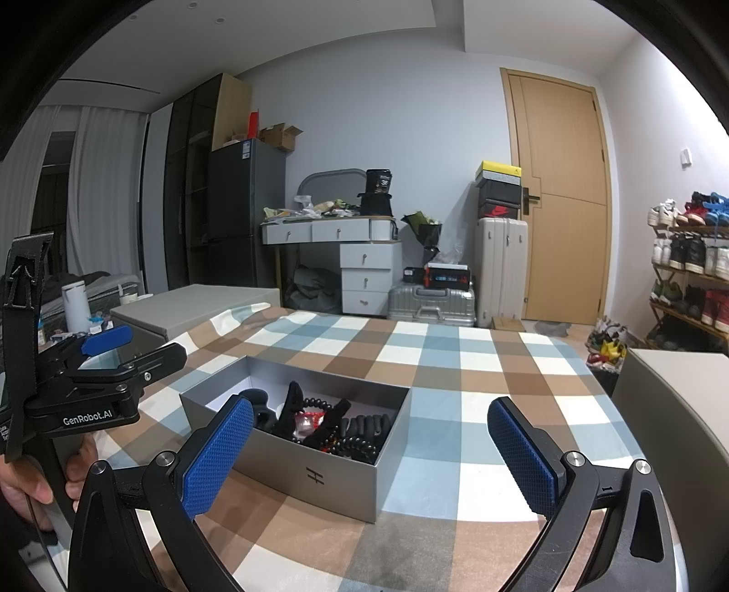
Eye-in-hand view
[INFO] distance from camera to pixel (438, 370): 38.8 cm
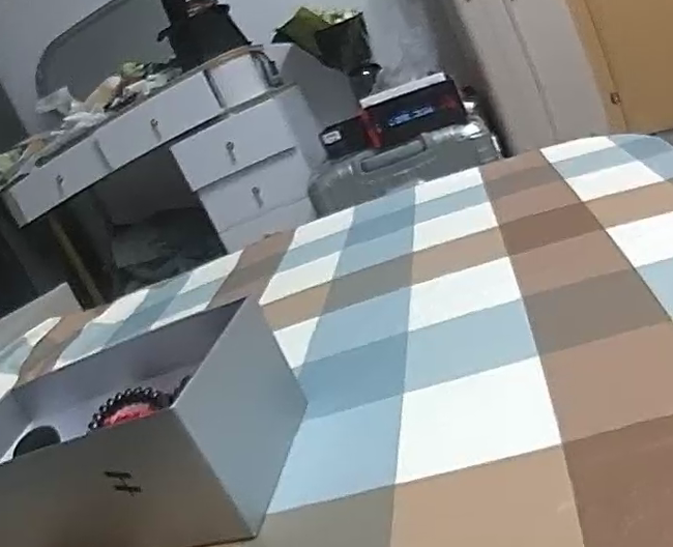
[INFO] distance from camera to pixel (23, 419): 35.4 cm
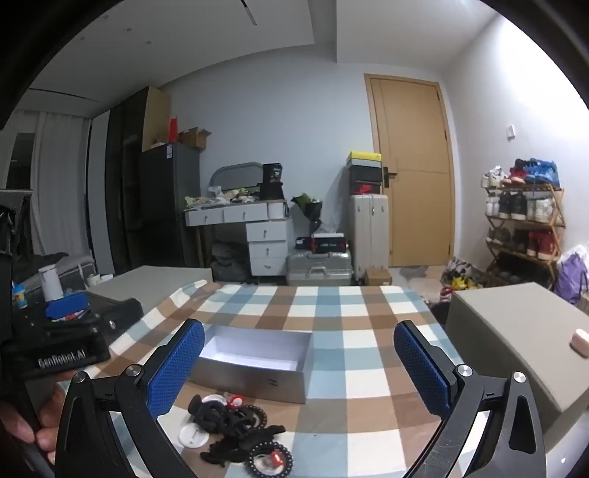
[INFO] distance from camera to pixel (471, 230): 182.9 cm
